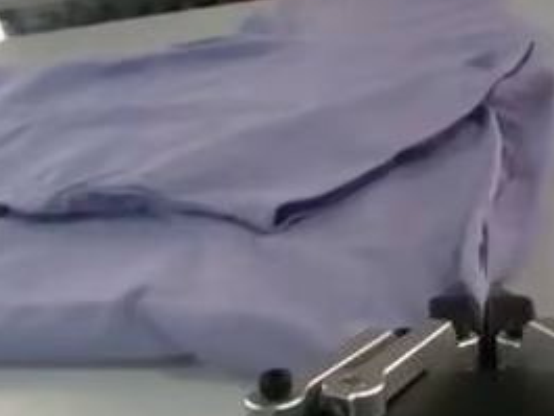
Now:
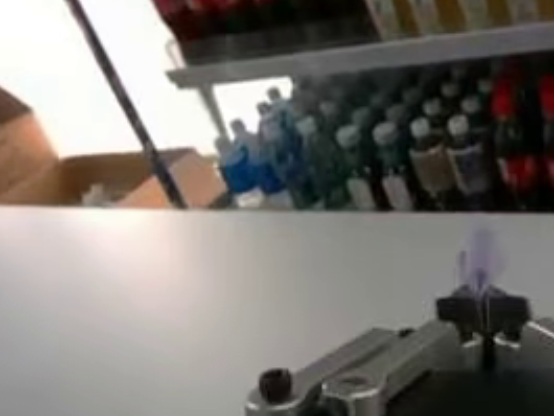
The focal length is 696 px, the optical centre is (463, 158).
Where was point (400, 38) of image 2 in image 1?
out of view
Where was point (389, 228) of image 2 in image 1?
[146, 24]
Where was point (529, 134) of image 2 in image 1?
hidden
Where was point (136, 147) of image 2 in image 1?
out of view
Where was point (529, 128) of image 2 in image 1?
hidden
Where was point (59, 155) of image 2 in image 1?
out of view
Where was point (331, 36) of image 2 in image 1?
out of view
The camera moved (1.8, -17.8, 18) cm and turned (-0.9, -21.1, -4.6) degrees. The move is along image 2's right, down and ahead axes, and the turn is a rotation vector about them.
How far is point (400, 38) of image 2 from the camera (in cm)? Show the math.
In image 1: out of view, so can't triangulate
Depth by eye ≈ 101.9 cm
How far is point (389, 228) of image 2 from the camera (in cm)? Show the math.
In image 1: (146, 24)
Lens distortion: small
Corrected for the turn = (146, 24) rotated by (0.9, 21.1, 4.6) degrees = (432, 11)
Disparity in y = 11 - 228 = -217 px
Pixels from centre = 11 - 158 = -147 px
Depth = (focal length × move down - pixels from centre × move ahead) / disparity = (696 × (-17.8) - (-147) × 18) / (-217) = (-12388.8 - (-2646)) / (-217) = -9742.8 / (-217) = 44.9 cm
